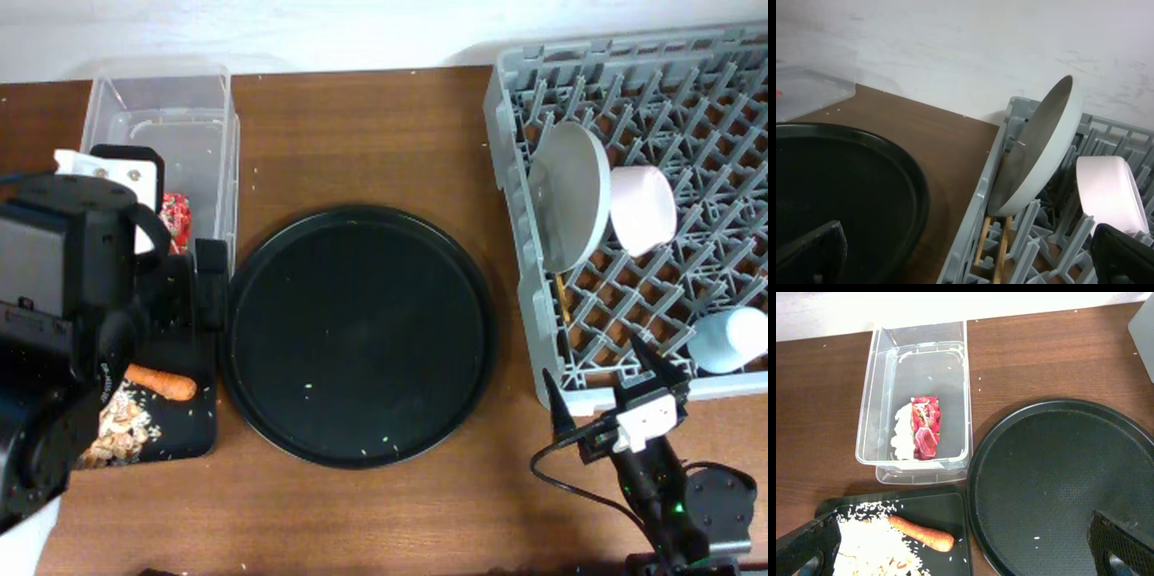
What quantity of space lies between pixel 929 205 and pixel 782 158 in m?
0.244

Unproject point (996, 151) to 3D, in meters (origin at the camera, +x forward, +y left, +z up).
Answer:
(0.314, -0.038, -0.011)

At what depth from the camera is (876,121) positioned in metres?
0.555

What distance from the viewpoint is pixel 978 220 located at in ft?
0.854

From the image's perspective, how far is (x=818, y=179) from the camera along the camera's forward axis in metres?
0.360

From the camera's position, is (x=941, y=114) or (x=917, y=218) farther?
(x=941, y=114)

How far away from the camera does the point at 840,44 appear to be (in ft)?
2.303

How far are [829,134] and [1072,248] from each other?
0.422m

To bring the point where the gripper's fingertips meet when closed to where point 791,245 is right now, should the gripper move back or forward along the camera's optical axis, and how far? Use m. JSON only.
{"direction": "back", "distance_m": 0.023}

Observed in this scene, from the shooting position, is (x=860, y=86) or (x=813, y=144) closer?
(x=813, y=144)

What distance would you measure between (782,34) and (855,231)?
2.440ft

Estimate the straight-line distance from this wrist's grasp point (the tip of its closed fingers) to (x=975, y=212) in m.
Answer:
0.124

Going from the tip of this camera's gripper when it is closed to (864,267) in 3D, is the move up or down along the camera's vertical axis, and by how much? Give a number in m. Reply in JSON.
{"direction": "down", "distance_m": 0.093}

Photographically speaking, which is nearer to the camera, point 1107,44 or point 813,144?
point 813,144

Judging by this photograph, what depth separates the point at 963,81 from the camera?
63.4 cm

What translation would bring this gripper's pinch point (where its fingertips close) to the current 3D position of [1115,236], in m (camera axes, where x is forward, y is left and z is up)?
(-0.014, -0.048, 0.005)

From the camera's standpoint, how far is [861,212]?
0.321m

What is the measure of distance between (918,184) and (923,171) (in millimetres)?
56

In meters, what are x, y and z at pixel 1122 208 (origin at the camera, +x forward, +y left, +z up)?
(0.269, -0.167, -0.071)

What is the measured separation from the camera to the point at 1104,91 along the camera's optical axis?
54.2 centimetres

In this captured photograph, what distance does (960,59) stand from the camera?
0.612 metres

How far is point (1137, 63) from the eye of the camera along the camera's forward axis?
500 millimetres

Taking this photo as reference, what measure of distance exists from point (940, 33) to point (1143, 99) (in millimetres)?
464

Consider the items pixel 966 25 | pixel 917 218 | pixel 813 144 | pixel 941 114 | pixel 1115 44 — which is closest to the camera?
pixel 917 218

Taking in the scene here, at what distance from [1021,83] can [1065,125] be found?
39.5 centimetres

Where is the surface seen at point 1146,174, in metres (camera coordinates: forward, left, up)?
(0.385, -0.276, -0.050)

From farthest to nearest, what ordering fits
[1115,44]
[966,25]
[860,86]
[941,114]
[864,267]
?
[860,86] > [941,114] > [966,25] > [1115,44] > [864,267]
